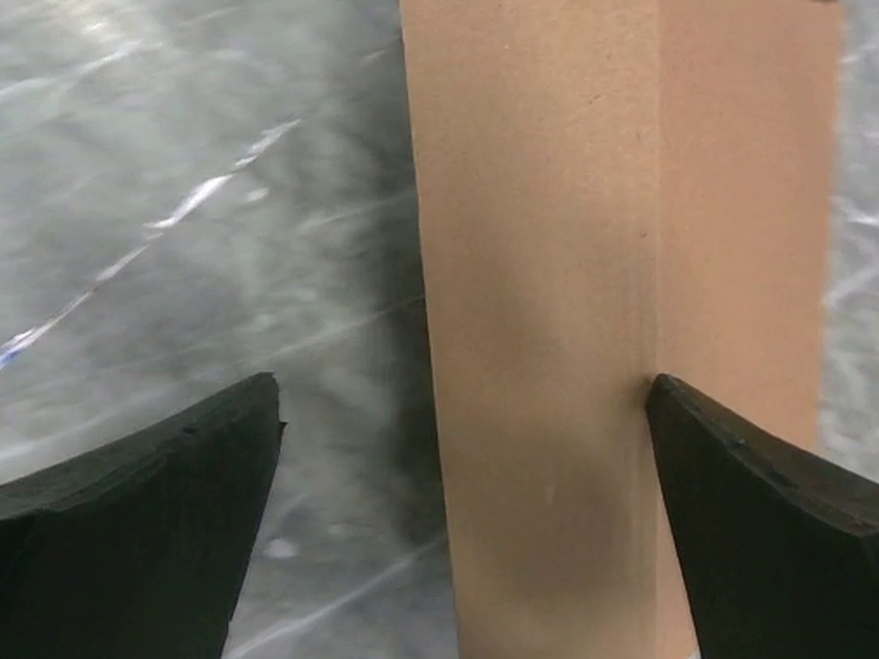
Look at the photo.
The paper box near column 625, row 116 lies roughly 6.7 cm from the fingertips.
